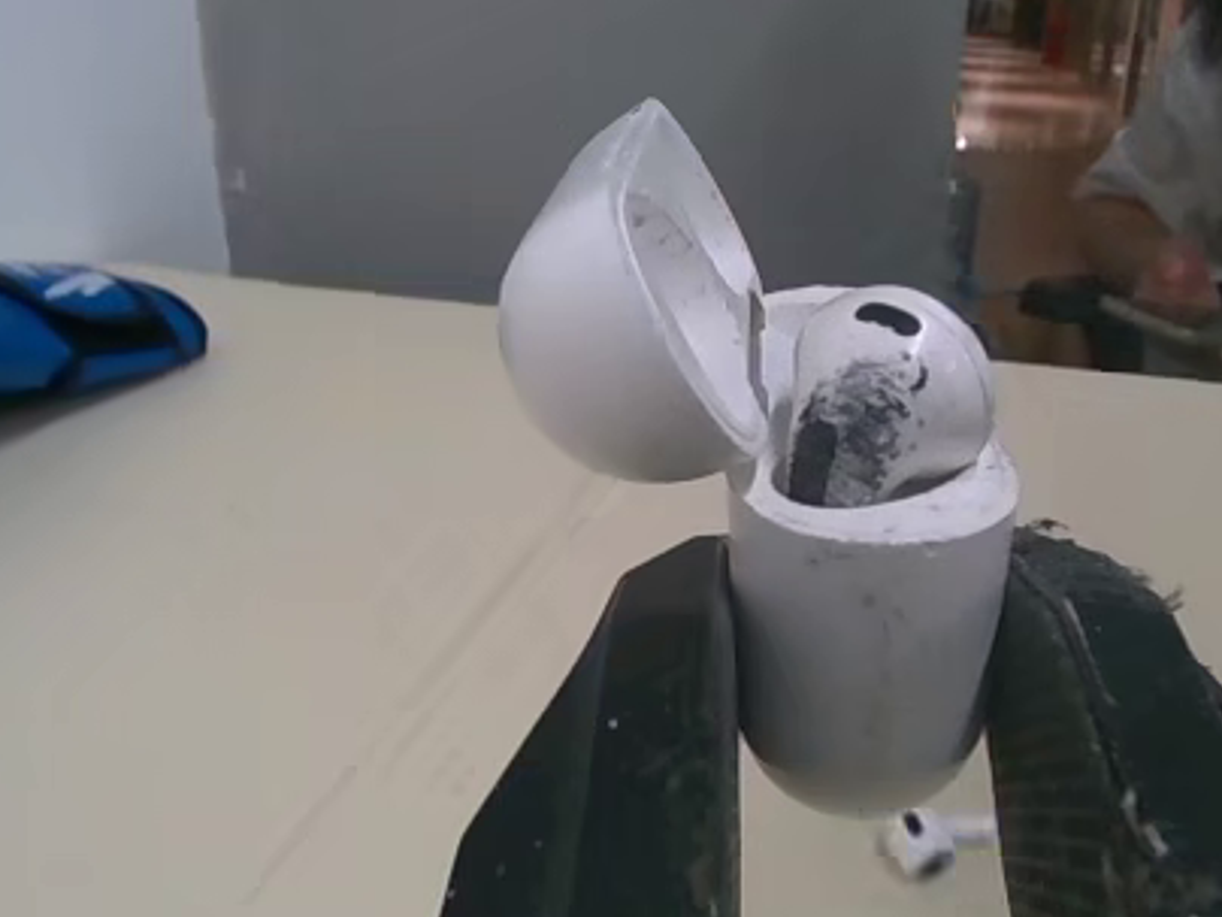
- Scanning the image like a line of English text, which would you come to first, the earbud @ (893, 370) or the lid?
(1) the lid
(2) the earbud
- (1)
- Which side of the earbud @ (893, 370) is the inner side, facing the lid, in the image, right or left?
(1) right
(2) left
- (2)
